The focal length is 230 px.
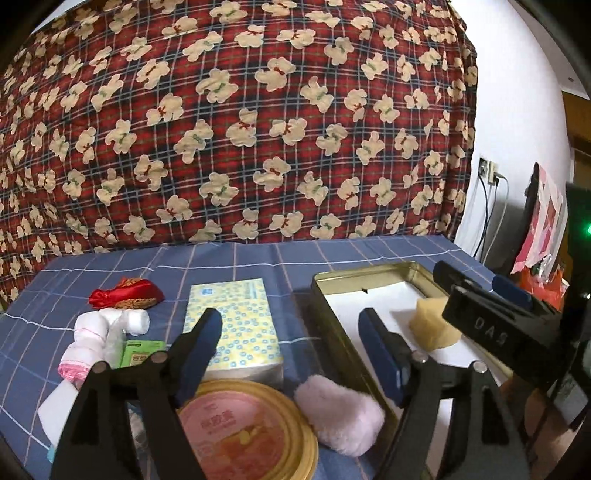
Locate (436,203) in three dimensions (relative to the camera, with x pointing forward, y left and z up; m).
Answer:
(0.568, -0.446, 0.150)

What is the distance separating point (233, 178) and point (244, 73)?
0.212m

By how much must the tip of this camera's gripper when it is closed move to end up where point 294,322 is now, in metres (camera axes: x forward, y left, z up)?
(0.153, -0.007, -0.056)

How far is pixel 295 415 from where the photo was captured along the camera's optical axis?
127 millimetres

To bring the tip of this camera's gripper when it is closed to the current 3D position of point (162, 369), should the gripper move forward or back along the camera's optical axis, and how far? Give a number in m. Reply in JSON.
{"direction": "back", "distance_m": 0.065}

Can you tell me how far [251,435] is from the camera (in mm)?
110

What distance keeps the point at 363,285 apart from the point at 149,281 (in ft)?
0.996

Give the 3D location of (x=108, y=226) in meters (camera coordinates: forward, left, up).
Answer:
(0.384, 0.403, 0.059)

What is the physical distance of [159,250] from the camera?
1.422 ft

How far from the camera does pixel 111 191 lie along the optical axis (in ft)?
1.141

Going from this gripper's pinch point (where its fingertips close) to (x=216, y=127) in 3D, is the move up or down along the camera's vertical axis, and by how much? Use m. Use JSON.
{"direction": "up", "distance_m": 0.264}

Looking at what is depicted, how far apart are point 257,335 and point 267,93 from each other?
1.314 feet

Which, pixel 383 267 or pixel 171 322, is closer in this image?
pixel 171 322

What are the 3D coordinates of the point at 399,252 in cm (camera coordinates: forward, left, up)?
(49.5, -26.4, 0.1)

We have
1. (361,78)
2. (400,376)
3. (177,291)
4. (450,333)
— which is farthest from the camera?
(361,78)

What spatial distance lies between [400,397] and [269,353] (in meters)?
0.134

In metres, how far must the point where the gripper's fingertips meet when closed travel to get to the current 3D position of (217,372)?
0.090

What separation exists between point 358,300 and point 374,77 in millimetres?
478

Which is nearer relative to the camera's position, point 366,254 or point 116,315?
point 116,315

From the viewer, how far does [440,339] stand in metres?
0.216

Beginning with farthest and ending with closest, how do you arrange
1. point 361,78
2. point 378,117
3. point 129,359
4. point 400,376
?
point 378,117
point 361,78
point 129,359
point 400,376

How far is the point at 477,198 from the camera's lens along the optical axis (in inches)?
23.73

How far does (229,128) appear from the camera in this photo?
362mm

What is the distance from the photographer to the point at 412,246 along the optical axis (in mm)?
523

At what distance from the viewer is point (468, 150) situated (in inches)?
18.25

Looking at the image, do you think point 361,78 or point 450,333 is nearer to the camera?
point 450,333

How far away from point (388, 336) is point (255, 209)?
41.2 centimetres
